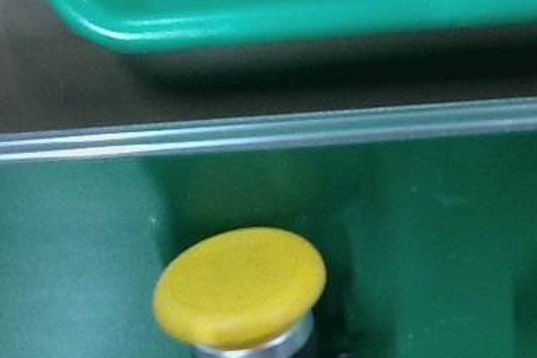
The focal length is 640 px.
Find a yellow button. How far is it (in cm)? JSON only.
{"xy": [244, 284], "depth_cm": 14.9}
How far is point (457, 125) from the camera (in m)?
0.15
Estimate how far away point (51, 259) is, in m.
0.17
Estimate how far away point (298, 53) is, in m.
0.21
